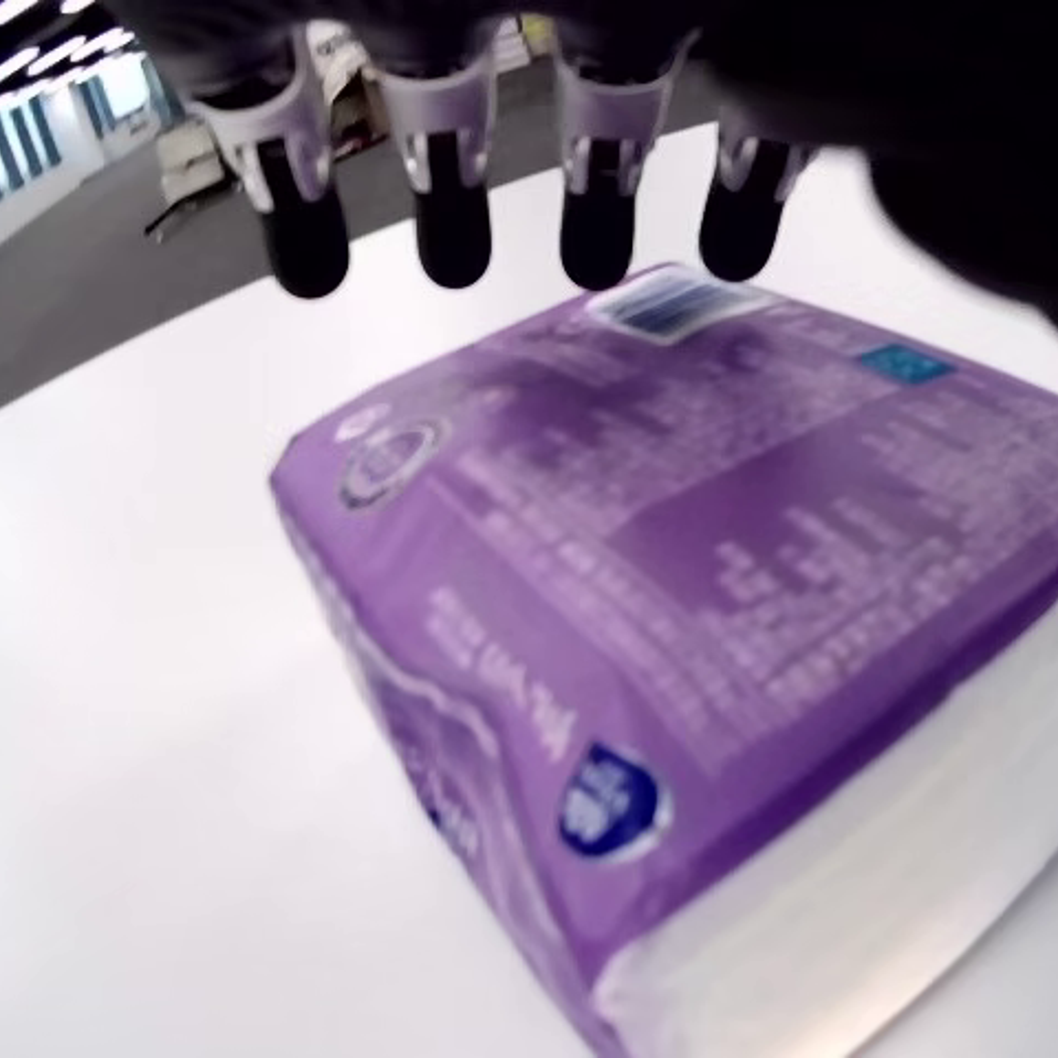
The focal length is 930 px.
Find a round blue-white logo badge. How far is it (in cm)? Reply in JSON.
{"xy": [611, 801], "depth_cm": 8.2}
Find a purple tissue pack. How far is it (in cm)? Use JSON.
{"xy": [757, 642], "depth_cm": 9.1}
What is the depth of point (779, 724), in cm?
8.2
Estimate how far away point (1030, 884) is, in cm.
13.7
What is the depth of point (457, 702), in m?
0.10
